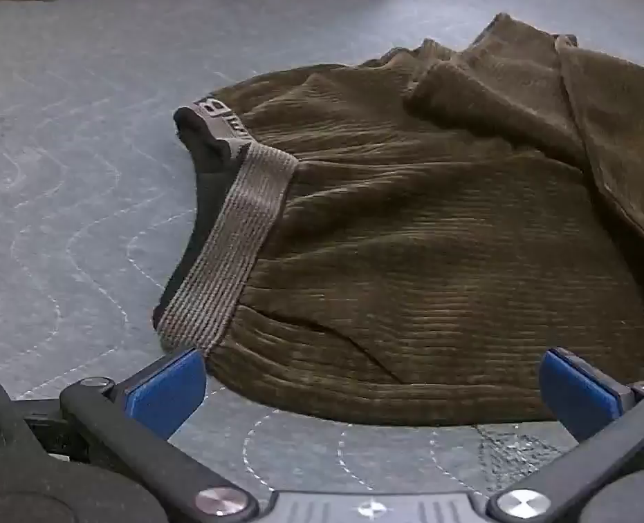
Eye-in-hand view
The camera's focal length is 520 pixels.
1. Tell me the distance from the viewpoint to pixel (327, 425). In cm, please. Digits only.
29.1
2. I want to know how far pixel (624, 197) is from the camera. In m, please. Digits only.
0.391
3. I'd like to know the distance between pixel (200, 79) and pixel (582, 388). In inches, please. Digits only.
21.0
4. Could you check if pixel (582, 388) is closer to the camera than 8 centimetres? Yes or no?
No.
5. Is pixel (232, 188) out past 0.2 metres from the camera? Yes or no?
Yes.
